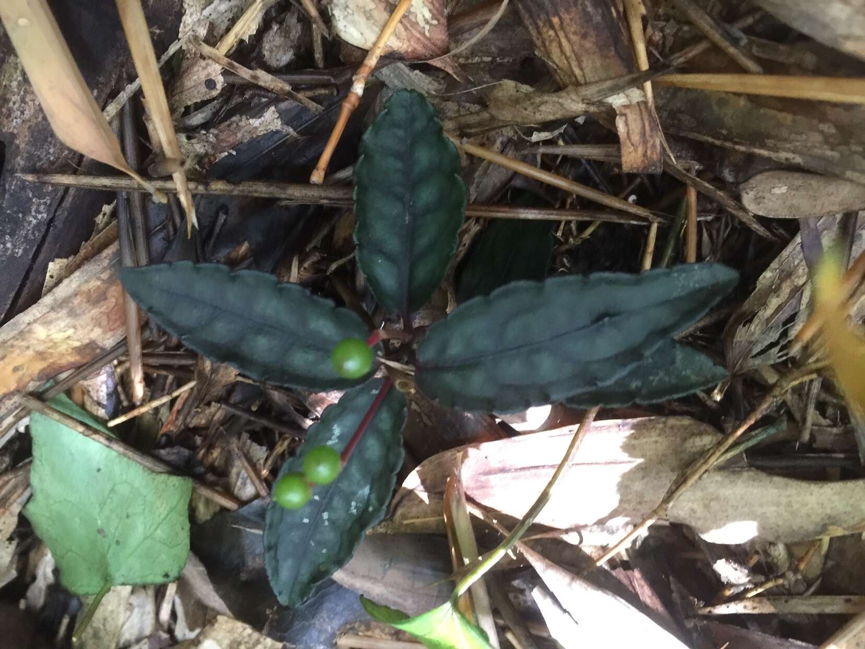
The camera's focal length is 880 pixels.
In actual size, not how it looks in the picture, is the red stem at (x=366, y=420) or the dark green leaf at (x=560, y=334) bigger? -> The dark green leaf.
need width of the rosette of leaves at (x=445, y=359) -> 4.9 inches.
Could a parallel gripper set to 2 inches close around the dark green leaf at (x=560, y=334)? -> Yes.
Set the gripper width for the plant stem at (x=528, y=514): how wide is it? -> 0.1 inches.
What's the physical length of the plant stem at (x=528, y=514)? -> 2.2 inches.
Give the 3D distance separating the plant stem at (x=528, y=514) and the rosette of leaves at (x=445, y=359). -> 1.9 inches.
